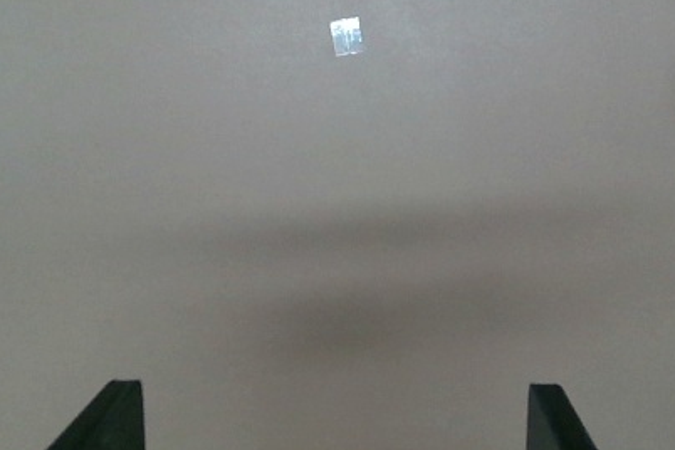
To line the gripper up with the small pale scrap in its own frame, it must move 13cm up.
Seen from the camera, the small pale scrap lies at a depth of 55cm.
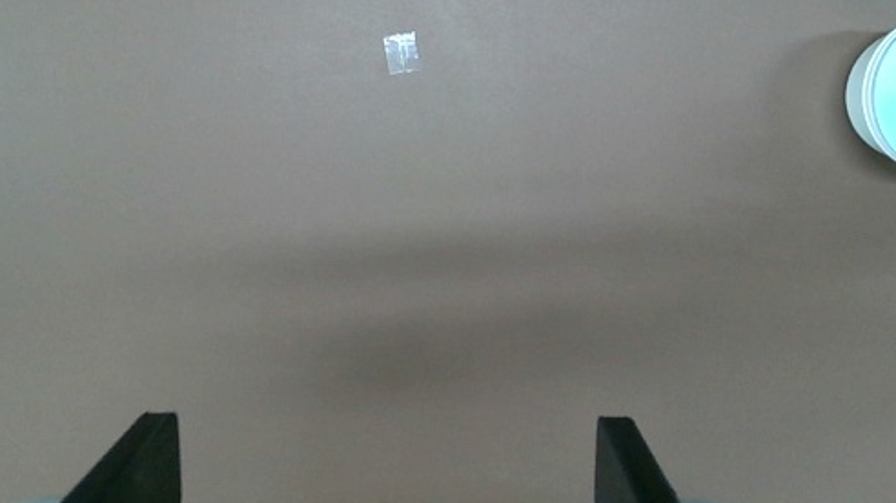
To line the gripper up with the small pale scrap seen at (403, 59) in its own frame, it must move 11cm up.
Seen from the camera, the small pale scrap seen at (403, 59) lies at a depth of 55cm.
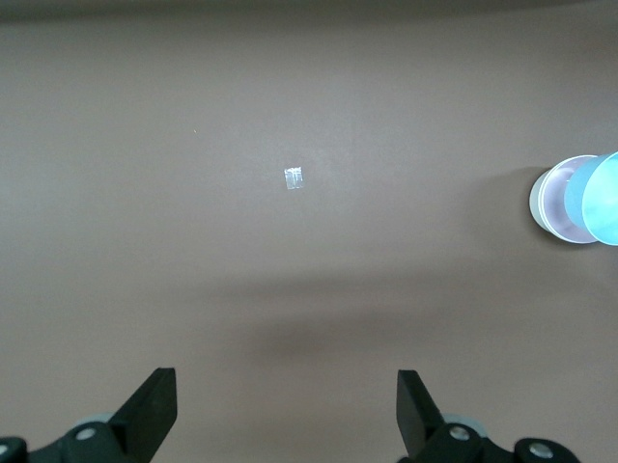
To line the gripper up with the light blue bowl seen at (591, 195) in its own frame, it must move 9cm up.
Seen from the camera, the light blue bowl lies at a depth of 42cm.
